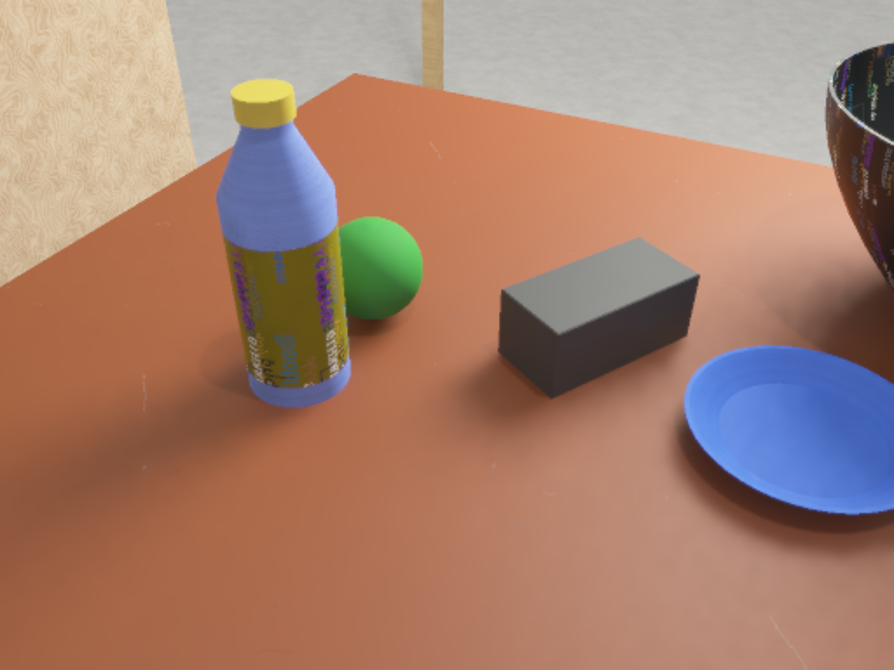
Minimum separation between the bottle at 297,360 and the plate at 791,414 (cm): 19.7 cm
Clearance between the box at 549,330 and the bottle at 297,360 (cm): 9.3 cm
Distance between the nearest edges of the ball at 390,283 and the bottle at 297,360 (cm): 1.4 cm
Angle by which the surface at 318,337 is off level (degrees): 90 degrees
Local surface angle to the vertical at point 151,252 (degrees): 90 degrees
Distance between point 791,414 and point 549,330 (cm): 14.8 cm
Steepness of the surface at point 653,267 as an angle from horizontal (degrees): 0 degrees
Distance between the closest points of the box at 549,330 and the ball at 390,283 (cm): 6.0 cm
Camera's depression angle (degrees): 37 degrees
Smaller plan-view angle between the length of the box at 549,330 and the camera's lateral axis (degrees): 33 degrees
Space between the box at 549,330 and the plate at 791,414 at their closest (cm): 3.7 cm
